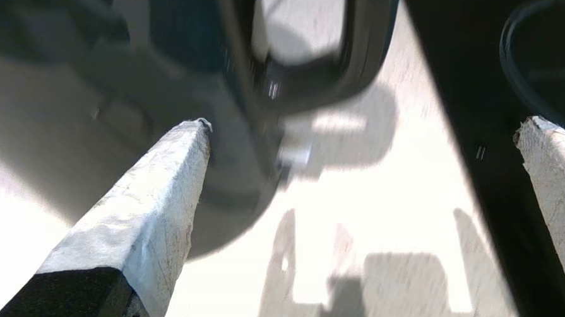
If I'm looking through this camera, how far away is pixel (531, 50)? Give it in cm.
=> 33.0 cm
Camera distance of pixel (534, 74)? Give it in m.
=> 0.314 m
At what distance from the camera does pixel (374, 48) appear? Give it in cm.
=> 14.9 cm
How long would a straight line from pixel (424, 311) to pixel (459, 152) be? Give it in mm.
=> 116 mm
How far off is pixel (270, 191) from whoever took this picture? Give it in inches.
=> 10.4 in
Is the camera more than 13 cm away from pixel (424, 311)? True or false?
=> true
